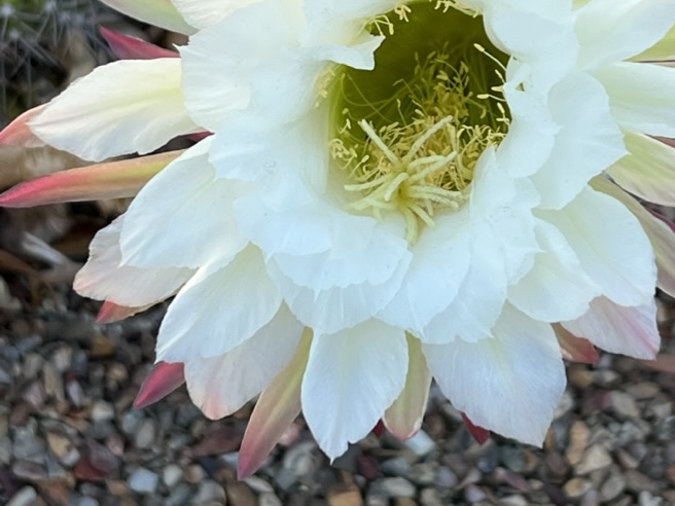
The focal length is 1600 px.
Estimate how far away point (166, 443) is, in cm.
43.1
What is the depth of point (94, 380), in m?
0.44
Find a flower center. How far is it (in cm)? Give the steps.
Location: (419, 113)
Edges: (381, 216), (454, 1)
Size in the image = sqrt((454 - 381)**2 + (216 - 1)**2) = 227 px
True size ~ 4.8 cm
Distance from the camera = focal length * true size / size in the image = 1600 * 4.8 / 227 = 33.8 cm
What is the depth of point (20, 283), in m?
0.45
